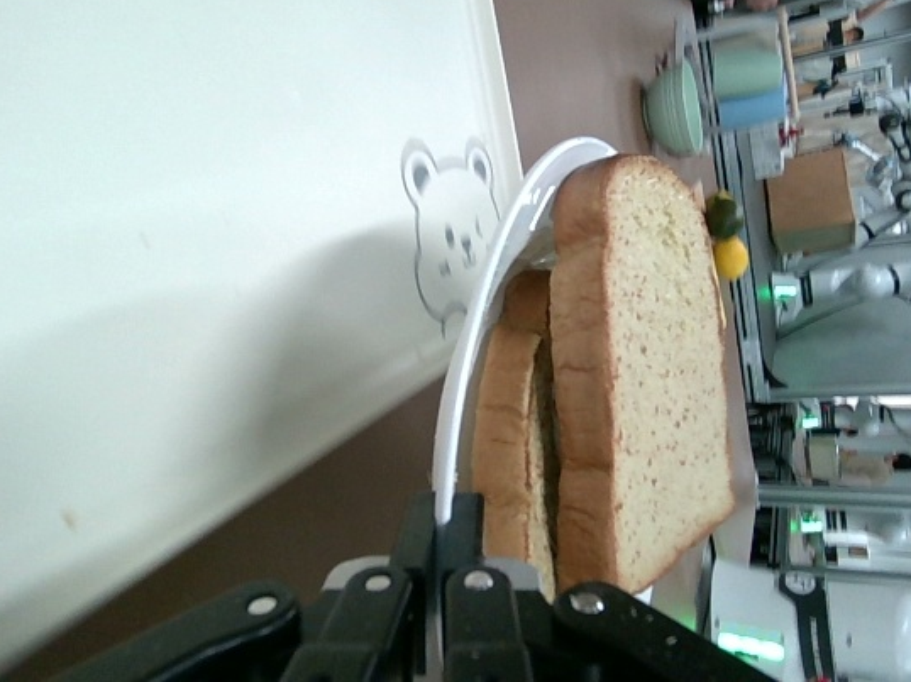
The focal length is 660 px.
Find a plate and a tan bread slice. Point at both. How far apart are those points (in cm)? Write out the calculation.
Plate: pixel (525, 234), depth ≈ 20.9 cm
Tan bread slice: pixel (635, 302), depth ≈ 20.6 cm
Gap across the image ≈ 4.1 cm
Depth gap = 20.9 - 20.6 = 0.3 cm
Distance = sqrt(gap across the image^2 + depth gap^2) = sqrt(4.1^2 + 0.3^2) = 4.1 cm
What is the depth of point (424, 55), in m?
0.36
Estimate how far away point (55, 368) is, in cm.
17.0
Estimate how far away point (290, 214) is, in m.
0.25
